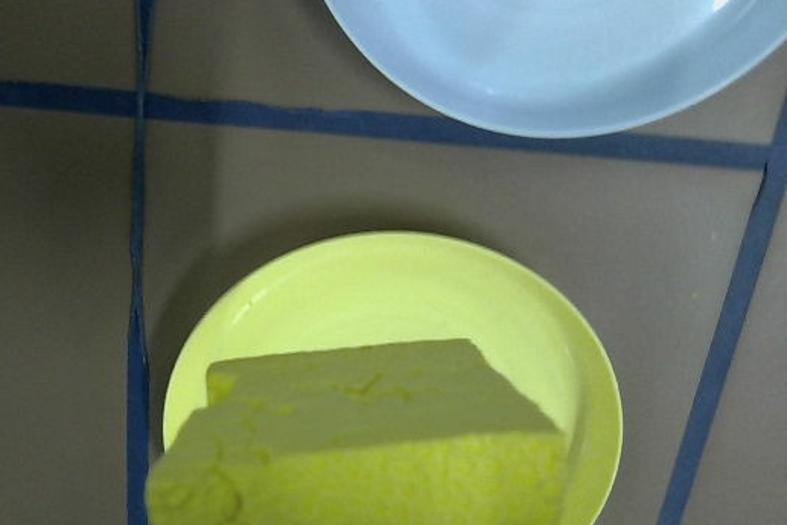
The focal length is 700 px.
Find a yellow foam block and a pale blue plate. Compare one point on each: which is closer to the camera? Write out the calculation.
Yellow foam block: at (358, 498), depth ≈ 10.9 cm
Pale blue plate: at (606, 34), depth ≈ 25.7 cm
Depths: 10.9 < 25.7
Closer: yellow foam block
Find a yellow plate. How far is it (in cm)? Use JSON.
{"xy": [382, 285], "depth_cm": 29.4}
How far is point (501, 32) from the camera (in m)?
0.259
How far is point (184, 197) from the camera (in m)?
0.288
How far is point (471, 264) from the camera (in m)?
0.285
